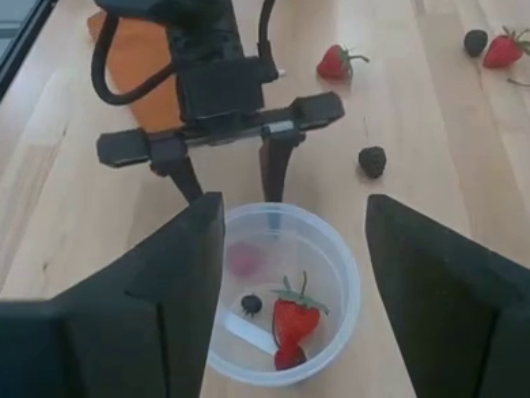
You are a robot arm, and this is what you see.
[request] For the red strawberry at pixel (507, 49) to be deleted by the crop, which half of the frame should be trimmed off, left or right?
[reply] Right
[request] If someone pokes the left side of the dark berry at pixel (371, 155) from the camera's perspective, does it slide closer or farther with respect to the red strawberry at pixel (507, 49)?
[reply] Closer
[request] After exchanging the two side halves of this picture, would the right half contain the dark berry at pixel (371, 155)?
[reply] No
